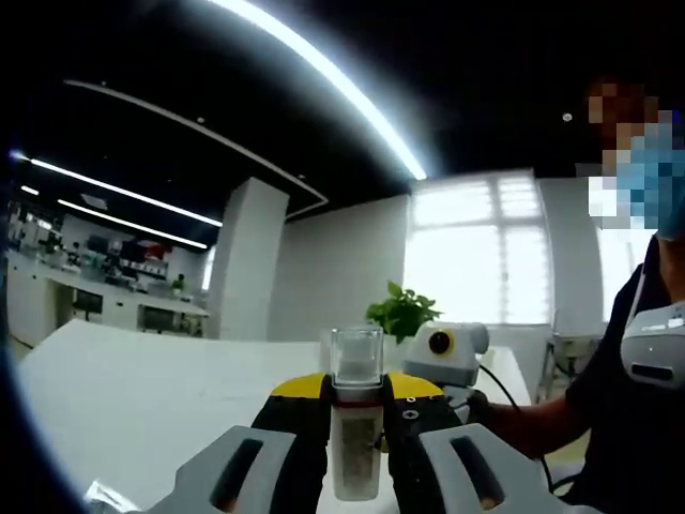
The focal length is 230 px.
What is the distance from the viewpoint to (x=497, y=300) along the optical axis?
6.654 ft

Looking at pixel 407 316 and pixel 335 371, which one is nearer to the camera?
pixel 335 371

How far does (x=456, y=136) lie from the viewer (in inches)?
82.32

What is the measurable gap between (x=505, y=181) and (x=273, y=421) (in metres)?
3.036

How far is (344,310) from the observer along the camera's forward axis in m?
3.099

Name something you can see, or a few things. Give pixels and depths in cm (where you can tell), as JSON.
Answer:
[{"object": "potted plant", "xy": [401, 314], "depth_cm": 100.5}, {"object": "small packet", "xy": [108, 495]}, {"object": "white table", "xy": [139, 386]}, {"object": "clear cap", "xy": [355, 357]}, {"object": "person", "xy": [610, 391]}]

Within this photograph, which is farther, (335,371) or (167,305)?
(167,305)

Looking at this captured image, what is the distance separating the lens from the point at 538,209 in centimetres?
186.5

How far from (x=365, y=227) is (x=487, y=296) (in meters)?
1.886

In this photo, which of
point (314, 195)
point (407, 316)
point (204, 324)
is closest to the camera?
point (407, 316)

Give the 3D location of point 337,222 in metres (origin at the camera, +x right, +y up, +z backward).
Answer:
(-0.243, 0.771, -3.554)

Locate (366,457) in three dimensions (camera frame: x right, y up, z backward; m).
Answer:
(0.008, -0.112, -0.102)

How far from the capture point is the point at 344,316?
3.075 metres

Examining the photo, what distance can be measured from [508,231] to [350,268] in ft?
6.997

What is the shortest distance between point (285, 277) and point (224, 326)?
174.2 centimetres

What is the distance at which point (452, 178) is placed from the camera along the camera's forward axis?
2596mm

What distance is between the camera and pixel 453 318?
227.6 centimetres

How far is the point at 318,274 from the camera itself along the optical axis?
3.513 metres
